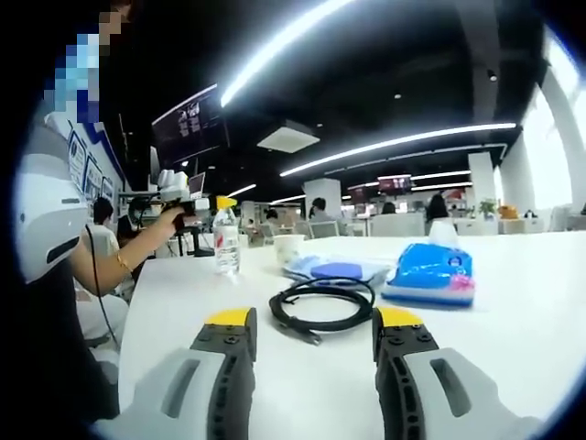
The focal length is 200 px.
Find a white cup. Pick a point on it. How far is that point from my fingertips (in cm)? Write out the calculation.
Where the fingertips would meet: pixel (326, 302), depth ≈ 12.8 cm
White cup: pixel (287, 245), depth ≈ 43.4 cm
Forward = object depth − fingertip depth = 43.4 − 12.8 = 30.6 cm
Right of the fingertips ≈ -6.2 cm
Down from the fingertips ≈ -0.5 cm
Distance = √(forward² + right² + down²) = √(30.6² + (-6.2)² + (-0.5)²) = 31.2 cm
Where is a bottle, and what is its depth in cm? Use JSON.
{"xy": [226, 240], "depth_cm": 42.1}
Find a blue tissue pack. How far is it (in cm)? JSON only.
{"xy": [432, 274], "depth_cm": 20.6}
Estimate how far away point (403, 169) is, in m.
4.98
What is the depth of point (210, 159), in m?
4.58
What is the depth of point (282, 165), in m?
5.38
